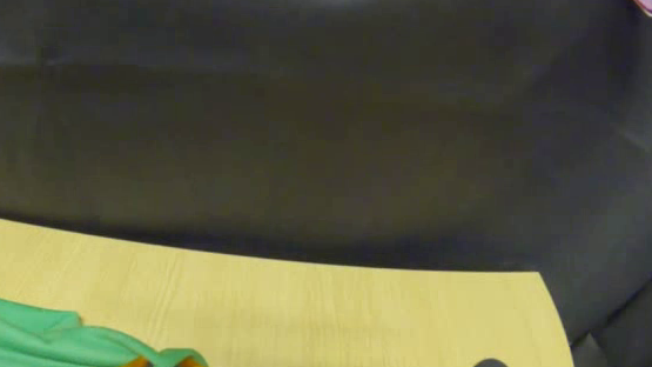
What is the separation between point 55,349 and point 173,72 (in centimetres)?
21.4

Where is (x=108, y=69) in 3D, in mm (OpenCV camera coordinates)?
(-132, -86, 203)

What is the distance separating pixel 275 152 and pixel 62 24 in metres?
0.175

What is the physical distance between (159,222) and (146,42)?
0.173 m

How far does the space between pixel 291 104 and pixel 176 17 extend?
0.095 m

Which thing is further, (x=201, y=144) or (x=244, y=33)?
(x=201, y=144)

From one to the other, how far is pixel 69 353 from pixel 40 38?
0.775 ft

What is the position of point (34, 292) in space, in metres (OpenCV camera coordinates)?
(-0.212, 0.097, 0.211)

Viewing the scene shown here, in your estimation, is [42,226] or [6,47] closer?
[6,47]

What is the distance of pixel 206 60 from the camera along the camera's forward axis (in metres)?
0.213

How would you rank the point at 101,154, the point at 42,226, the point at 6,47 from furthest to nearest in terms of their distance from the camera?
the point at 42,226 > the point at 101,154 > the point at 6,47

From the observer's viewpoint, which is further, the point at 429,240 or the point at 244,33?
the point at 429,240

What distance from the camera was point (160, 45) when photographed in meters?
0.201

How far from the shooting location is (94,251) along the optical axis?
0.268m

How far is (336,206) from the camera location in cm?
30.5

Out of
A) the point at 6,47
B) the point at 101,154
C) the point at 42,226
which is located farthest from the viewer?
the point at 42,226

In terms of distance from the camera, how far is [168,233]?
11.93 inches

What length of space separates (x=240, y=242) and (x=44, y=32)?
248 mm

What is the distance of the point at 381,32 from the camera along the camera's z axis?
21.8 cm

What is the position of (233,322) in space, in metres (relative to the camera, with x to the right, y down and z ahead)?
(-0.061, 0.115, 0.252)

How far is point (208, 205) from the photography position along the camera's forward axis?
0.944ft

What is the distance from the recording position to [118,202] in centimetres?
27.4

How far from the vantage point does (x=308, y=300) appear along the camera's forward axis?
29.2 cm
